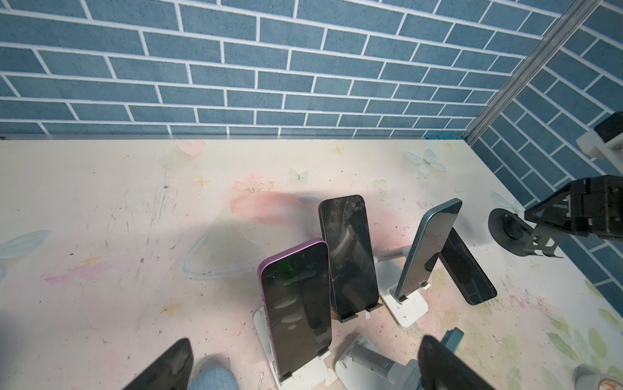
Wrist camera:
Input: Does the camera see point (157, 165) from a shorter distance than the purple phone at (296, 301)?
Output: no
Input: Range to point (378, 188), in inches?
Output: 21.3 in
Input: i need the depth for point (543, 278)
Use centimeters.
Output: 48.8 cm
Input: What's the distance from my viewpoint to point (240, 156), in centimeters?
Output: 50.1 cm
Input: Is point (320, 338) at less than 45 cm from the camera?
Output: yes
